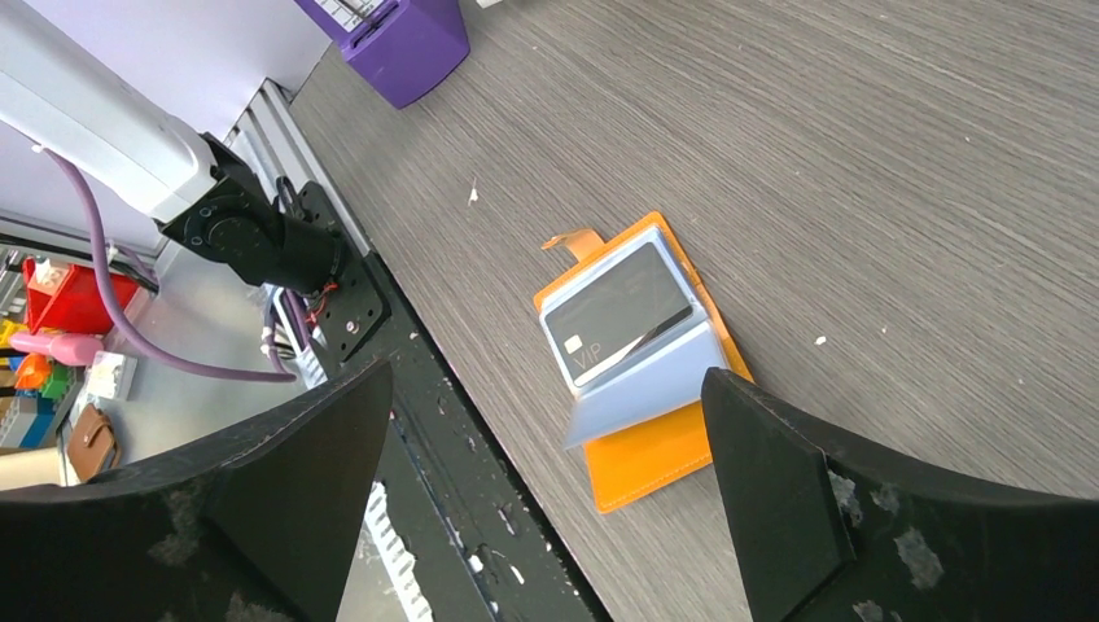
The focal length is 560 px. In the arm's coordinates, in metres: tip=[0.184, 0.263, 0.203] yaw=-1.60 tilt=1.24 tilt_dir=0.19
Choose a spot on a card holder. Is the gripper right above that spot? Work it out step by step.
Card holder: at (651, 454)
Where the gripper would land: (733, 432)
Gap right in the picture ≈ -0.036 m
Gap up in the picture ≈ -0.012 m
Picture right, in the arm's axes = (cos(yaw), sin(yaw)) = (cos(-1.60), sin(-1.60)) = (-0.029, -1.000)
Picture up, in the arm's axes = (-sin(yaw), cos(yaw)) = (1.000, -0.029)
Move = gap right × picture right + gap up × picture up = -0.036 × (-0.029, -1.000) + (-0.012) × (1.000, -0.029) = (-0.011, 0.036) m
Target = tip + move = (0.184, 0.263) + (-0.011, 0.036) = (0.173, 0.299) m
Distance to move = √((-0.011)² + 0.036²) = 0.038 m
Lined up (within 0.02 m)? 0.038 ≥ 0.02, so no
